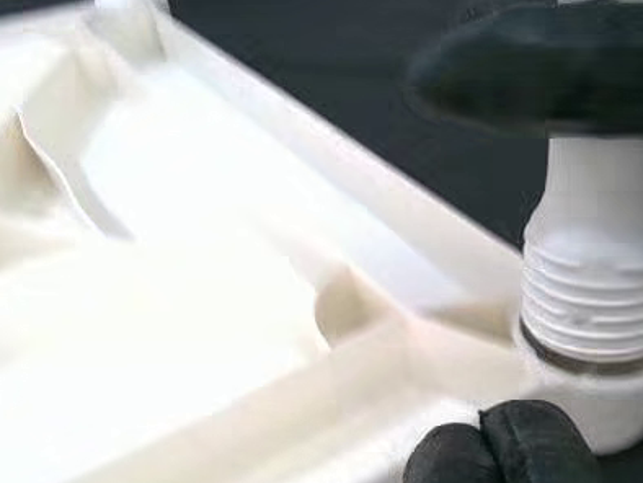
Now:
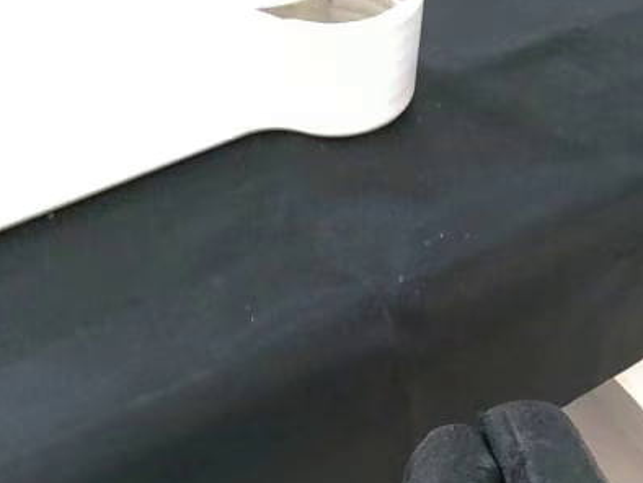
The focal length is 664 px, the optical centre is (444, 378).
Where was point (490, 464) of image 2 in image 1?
on the gripper
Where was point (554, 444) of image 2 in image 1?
on the gripper
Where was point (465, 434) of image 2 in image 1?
on the gripper
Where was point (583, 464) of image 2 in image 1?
on the gripper
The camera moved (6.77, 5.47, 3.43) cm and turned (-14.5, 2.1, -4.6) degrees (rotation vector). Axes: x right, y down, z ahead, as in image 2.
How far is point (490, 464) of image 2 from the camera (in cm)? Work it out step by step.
Same point in image 1: it moves with the camera, so can't triangulate
Estimated depth ≈ 7.9 cm
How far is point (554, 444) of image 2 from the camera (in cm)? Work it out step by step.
Same point in image 1: it moves with the camera, so can't triangulate
Estimated depth ≈ 7.9 cm
